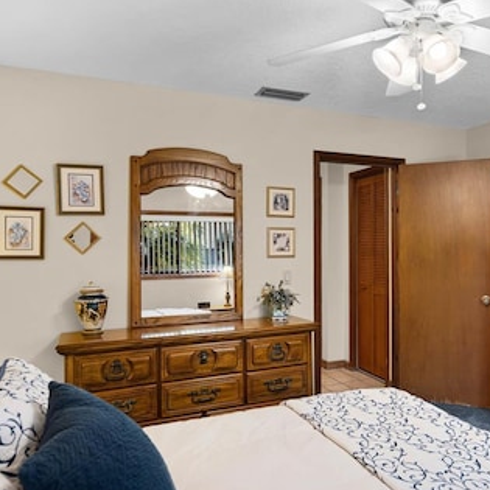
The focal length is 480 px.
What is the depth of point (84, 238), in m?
3.217
